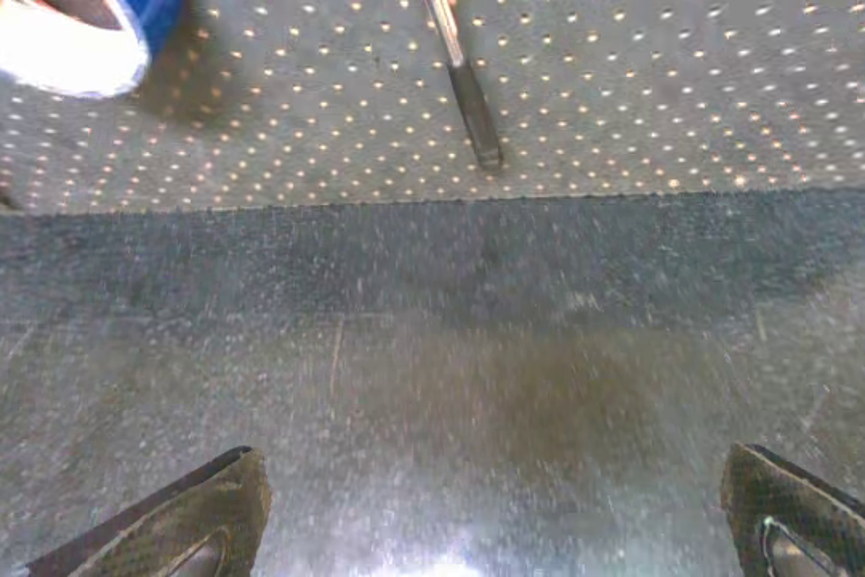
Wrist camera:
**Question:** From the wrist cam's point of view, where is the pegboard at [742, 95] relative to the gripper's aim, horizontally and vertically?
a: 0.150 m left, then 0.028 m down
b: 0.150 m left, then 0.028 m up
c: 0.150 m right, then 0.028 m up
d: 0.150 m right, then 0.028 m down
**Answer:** c

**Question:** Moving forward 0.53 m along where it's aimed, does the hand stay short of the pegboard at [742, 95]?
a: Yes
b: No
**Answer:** b

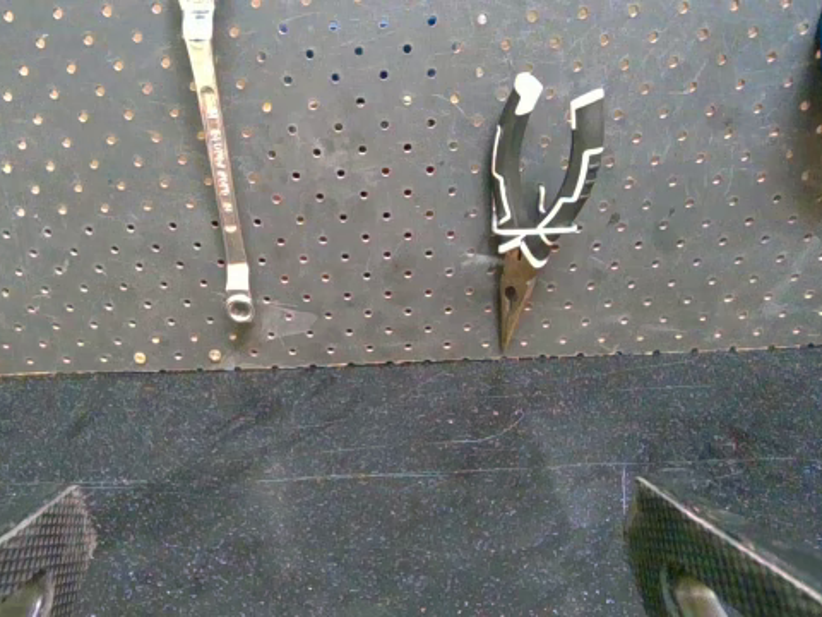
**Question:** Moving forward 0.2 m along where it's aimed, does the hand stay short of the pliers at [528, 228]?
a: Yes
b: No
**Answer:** a

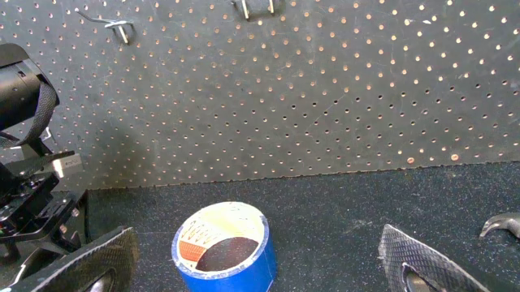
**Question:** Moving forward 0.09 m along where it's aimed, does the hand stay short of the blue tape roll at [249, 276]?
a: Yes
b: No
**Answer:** b

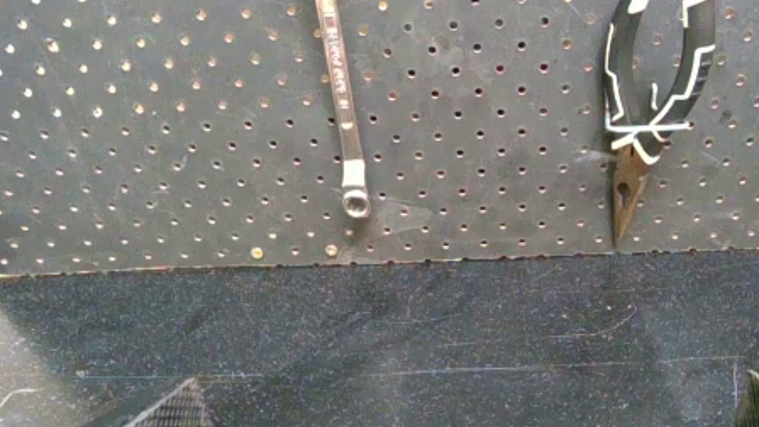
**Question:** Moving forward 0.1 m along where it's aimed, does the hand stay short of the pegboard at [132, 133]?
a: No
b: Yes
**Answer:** b

